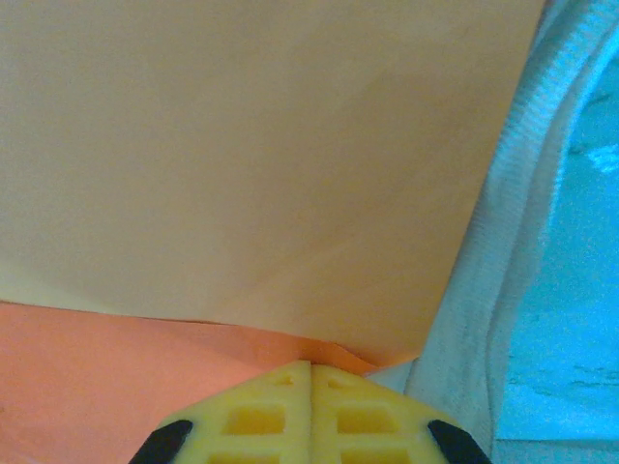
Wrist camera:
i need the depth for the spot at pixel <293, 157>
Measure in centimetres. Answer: Depth: 6.8 cm.
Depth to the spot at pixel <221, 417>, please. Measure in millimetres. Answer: Maybe 66 mm.
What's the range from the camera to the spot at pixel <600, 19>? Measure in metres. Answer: Depth: 0.049 m.
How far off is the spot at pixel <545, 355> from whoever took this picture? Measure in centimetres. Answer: Close to 7.5 cm.
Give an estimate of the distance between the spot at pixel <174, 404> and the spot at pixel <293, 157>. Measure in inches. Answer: I get 3.3 in.
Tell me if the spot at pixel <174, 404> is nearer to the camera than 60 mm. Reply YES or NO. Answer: NO
